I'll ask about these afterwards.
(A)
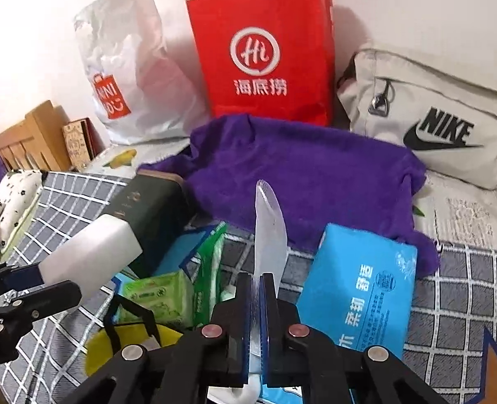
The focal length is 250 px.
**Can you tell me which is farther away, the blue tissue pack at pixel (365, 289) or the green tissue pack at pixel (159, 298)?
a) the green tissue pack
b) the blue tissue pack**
a

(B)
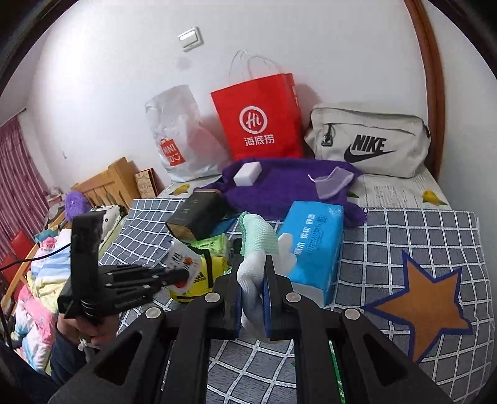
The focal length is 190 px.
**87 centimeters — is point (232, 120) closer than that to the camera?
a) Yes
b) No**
a

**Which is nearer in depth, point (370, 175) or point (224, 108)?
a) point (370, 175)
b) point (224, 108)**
a

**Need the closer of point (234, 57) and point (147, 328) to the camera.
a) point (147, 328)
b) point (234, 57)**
a

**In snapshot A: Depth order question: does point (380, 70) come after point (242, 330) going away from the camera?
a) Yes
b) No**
a

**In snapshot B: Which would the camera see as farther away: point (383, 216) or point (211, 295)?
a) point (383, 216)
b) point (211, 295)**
a

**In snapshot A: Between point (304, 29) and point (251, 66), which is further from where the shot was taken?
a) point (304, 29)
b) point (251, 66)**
b

